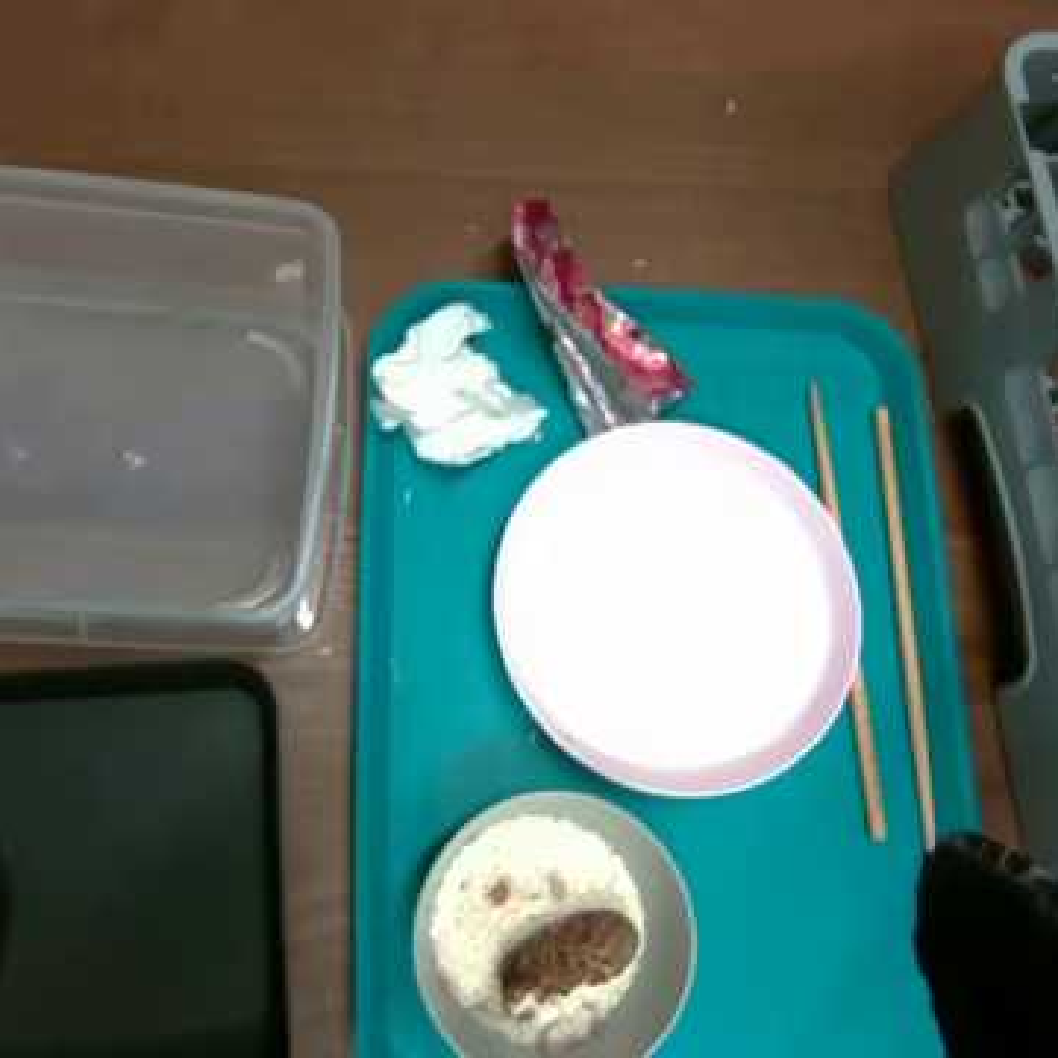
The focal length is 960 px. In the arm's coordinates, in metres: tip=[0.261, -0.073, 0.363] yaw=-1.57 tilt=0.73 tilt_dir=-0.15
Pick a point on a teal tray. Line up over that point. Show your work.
Teal tray: at (806, 983)
Spot straight below the gripper: (359, 810)
Offset right in the image ≈ 0.214 m
Offset up in the image ≈ -0.078 m
Image right, in the arm's axes = (cos(yaw), sin(yaw)) = (cos(-1.57), sin(-1.57)) = (0.001, -1.000)
Image up, in the arm's axes = (-sin(yaw), cos(yaw)) = (1.000, 0.001)
Move = offset right * image right + offset up * image up = 0.214 * (0.001, -1.000) + (-0.078) * (1.000, 0.001) = (-0.078, -0.214) m
Target = tip + move = (0.261, -0.073) + (-0.078, -0.214) = (0.183, -0.287) m
Distance to move = sqrt((-0.078)^2 + (-0.214)^2) = 0.228 m
Already lined up (within 0.02 m)? 0.228 >= 0.02, so no
